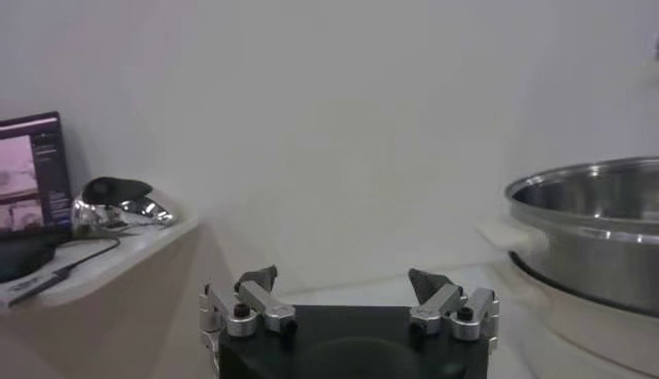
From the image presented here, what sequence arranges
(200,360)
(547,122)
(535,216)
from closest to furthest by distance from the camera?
(535,216)
(547,122)
(200,360)

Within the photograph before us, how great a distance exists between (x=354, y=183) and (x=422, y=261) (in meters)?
0.21

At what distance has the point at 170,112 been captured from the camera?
2.288ft

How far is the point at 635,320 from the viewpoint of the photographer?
0.25 metres

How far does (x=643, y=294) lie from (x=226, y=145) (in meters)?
0.66

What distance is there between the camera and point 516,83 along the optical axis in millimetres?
654

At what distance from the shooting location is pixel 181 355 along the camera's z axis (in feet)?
2.53

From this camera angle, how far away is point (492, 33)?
64.6 cm

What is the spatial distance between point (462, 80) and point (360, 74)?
198mm

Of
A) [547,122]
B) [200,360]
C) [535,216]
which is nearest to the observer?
[535,216]

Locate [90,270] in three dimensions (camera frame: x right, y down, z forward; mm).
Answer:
(-308, 97, 433)

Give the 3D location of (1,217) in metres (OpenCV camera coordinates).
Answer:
(-0.685, 0.047, 0.704)

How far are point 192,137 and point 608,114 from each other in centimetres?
82.8

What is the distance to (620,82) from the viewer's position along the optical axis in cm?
64.7

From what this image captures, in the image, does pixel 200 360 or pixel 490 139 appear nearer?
pixel 490 139

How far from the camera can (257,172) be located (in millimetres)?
701

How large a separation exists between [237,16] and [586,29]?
2.199ft

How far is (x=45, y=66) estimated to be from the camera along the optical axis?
2.315ft

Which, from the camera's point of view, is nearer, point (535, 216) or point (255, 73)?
point (535, 216)

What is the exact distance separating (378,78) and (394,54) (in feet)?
0.18

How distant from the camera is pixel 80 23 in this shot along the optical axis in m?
0.69

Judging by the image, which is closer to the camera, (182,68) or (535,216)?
(535,216)

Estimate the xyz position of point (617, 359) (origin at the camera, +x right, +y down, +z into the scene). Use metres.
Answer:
(0.235, 0.134, 0.275)
